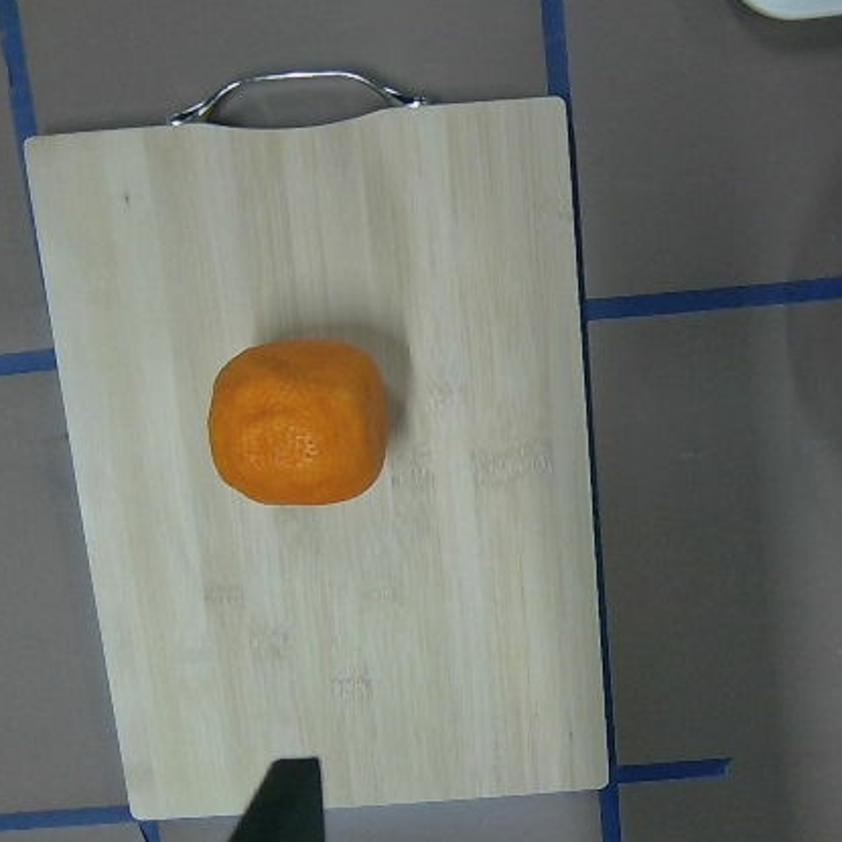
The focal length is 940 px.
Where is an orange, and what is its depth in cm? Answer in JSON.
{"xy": [295, 414], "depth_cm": 37.6}
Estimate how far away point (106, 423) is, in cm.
43.6
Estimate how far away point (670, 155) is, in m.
0.426
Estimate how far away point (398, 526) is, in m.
0.447
